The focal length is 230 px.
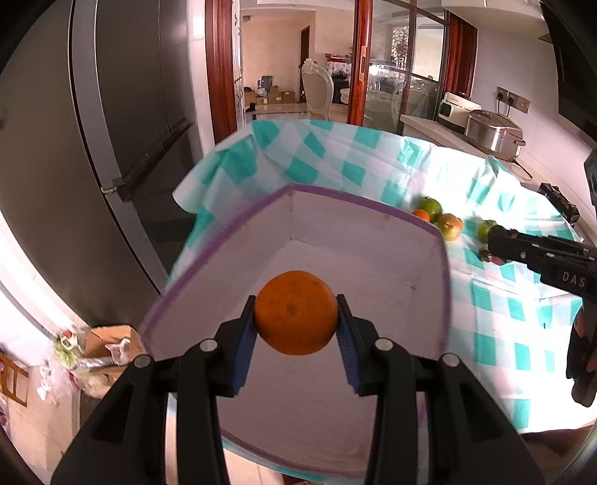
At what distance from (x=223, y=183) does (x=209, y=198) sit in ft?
0.094

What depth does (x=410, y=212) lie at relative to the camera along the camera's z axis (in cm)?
51.2

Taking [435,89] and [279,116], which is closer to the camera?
[435,89]

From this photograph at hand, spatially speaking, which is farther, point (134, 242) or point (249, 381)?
point (134, 242)

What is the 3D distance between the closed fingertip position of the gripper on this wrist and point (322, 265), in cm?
25.0

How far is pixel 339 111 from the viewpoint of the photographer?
197.9cm

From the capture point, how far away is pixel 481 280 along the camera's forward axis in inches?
14.11

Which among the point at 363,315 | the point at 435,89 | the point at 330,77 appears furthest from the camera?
the point at 330,77

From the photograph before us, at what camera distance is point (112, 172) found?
336mm

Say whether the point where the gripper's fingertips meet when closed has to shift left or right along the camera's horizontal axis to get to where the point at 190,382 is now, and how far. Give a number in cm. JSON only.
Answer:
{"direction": "left", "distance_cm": 3.3}

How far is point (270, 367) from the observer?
0.257m

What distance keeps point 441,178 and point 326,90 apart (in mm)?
1845

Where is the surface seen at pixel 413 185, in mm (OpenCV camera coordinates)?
(281, -147, 495)

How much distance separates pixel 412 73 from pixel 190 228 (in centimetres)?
153.5

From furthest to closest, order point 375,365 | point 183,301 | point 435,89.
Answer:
point 435,89 → point 183,301 → point 375,365

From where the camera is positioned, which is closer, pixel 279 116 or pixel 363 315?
pixel 363 315

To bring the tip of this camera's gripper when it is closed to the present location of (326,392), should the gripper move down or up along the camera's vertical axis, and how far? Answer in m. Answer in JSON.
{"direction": "down", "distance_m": 0.140}

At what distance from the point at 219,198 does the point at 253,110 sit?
16.137 ft

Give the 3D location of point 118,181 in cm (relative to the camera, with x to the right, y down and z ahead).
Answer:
(-37.1, -13.5, 35.4)

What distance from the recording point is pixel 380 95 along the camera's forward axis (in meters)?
1.277

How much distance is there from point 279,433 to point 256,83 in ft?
19.535

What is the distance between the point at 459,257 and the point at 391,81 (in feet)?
4.252

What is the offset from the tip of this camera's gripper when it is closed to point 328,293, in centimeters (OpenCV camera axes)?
(1.5, -1.3, -2.4)

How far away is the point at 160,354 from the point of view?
0.590 ft

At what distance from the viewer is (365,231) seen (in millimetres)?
329

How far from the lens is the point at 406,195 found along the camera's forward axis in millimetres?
507

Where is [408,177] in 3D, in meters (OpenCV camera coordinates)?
(0.266, -0.167, 0.490)
